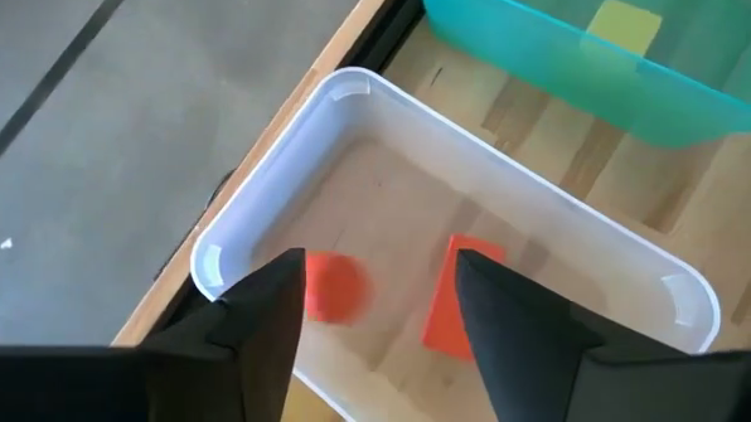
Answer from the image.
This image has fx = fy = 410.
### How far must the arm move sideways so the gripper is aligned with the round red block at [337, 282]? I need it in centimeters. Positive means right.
-1.8

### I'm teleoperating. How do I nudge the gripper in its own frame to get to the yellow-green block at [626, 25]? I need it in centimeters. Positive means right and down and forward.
13.1, -6.8, 12.9

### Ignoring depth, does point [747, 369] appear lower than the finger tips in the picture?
yes

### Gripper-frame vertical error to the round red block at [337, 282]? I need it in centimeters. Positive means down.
6.9

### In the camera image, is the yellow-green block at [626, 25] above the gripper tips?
yes

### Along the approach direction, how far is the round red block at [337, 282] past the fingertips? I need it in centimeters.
10.6

